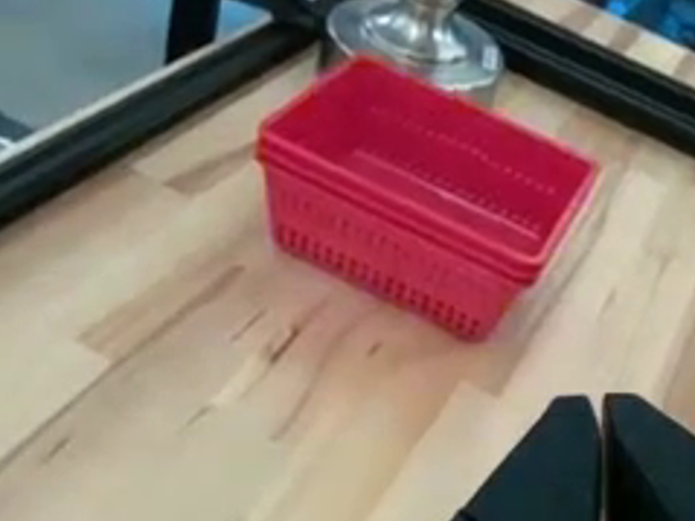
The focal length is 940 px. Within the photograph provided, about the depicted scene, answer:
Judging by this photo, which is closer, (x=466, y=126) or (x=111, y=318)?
(x=111, y=318)

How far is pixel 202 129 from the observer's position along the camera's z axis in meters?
0.597

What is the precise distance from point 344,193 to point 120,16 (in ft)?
7.392

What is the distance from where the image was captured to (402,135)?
56.5 centimetres

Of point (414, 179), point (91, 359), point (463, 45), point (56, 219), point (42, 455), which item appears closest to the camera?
point (42, 455)

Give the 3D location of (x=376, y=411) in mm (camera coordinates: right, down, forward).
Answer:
(15, 72, 451)

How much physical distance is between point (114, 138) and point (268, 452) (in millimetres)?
219

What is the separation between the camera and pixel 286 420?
1.441 feet

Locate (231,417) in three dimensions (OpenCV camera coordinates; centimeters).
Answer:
(-5.0, 7.0, 43.3)

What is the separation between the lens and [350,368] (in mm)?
470

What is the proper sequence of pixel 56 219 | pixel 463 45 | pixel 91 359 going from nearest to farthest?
pixel 91 359
pixel 56 219
pixel 463 45

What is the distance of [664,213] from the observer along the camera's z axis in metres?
0.633

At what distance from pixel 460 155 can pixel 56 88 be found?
1.870 meters

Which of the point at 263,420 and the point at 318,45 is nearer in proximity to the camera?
the point at 263,420

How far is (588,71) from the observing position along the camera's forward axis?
2.463ft

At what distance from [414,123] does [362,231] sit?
10.7 centimetres

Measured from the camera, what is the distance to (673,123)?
2.313 feet

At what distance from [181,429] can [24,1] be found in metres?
2.315

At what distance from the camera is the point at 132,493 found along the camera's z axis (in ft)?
1.300

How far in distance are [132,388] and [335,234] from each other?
0.126m

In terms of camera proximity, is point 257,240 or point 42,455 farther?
point 257,240

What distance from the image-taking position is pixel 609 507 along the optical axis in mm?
86

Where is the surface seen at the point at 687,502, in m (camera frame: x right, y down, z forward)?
(0.028, 0.020, 0.074)
